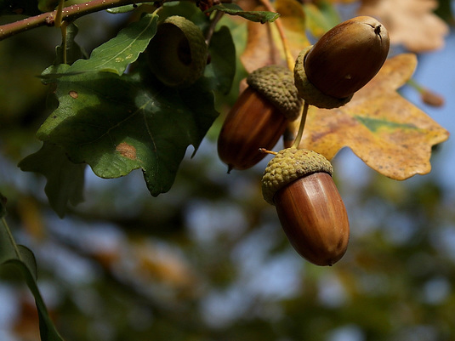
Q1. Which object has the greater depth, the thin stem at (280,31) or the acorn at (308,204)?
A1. the thin stem

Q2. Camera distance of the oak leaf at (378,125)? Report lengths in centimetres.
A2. approx. 22.2 centimetres

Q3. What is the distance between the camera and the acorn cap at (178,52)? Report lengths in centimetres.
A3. approx. 19.3 centimetres

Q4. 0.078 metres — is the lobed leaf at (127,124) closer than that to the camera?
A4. no

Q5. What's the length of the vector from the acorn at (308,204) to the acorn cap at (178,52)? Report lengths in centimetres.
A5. approx. 4.7 centimetres

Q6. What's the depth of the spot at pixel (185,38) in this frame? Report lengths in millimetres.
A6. approx. 194 millimetres

